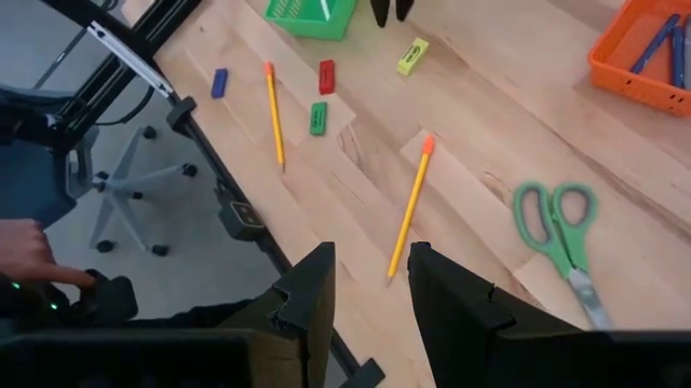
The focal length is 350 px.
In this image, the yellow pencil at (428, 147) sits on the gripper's right.
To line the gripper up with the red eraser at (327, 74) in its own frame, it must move 4.3 cm up.
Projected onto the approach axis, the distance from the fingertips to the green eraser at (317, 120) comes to 39.5 cm.
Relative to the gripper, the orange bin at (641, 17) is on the right.
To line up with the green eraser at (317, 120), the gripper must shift left.
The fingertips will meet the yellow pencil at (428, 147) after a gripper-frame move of 9.0 cm right, 3.6 cm down and 31.8 cm forward.
